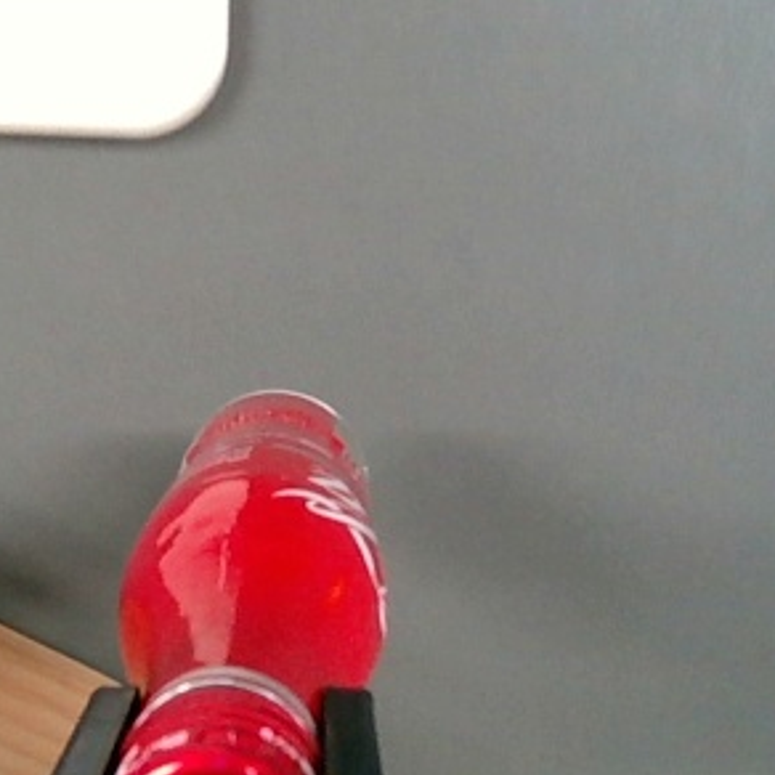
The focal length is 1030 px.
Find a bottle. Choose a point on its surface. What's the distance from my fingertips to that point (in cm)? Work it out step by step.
Where the fingertips would meet: at (216, 748), depth ≈ 15.5 cm
Bottle: at (253, 587), depth ≈ 17.8 cm
Ahead = object depth − fingertip depth = 17.8 − 15.5 = 2.3 cm
Right of the fingertips ≈ 0.5 cm
Down from the fingertips ≈ -2.0 cm
Total distance = √(ahead² + right² + down²) = √(2.3² + 0.5² + (-2.0)²) = 3.1 cm
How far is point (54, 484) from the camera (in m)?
0.420
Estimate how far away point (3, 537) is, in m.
0.425
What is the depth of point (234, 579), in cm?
18.0
